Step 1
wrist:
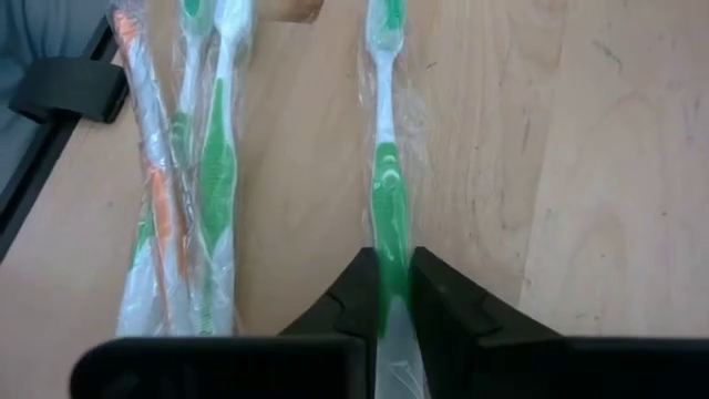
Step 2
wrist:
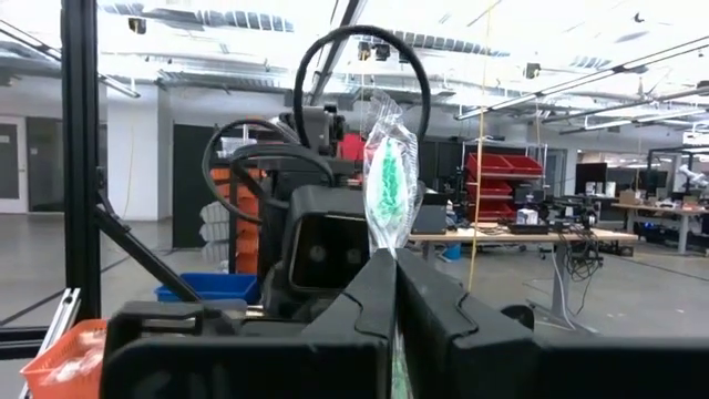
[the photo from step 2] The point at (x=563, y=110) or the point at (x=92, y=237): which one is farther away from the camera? the point at (x=563, y=110)
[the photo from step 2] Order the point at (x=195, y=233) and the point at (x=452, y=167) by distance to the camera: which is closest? the point at (x=195, y=233)
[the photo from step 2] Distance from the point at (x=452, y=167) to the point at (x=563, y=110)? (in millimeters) 2020 mm
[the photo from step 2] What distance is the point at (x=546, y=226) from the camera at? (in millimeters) 2511 mm
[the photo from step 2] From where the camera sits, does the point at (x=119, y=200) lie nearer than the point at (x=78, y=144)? no
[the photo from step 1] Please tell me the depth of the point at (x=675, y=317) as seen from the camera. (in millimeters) 81 mm
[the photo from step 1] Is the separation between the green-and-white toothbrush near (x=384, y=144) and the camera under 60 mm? no
